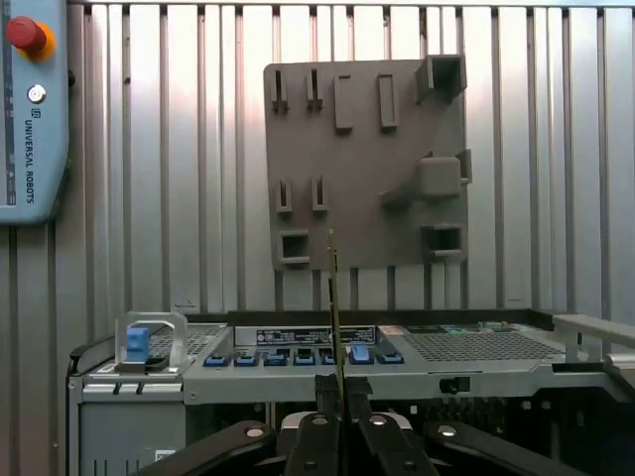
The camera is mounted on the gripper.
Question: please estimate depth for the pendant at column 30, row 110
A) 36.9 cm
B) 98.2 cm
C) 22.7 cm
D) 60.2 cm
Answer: A

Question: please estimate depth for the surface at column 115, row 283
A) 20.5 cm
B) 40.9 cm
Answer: B

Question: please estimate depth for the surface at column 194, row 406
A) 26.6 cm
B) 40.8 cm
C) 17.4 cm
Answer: A

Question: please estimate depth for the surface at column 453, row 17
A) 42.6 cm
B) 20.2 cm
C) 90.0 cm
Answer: A

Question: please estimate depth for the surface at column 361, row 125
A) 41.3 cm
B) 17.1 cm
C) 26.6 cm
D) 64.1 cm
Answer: A

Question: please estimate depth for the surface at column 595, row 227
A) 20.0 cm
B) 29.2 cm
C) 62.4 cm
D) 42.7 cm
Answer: D

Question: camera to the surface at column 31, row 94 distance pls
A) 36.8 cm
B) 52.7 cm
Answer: A

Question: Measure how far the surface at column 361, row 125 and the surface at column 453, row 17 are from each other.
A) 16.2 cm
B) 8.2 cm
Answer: A

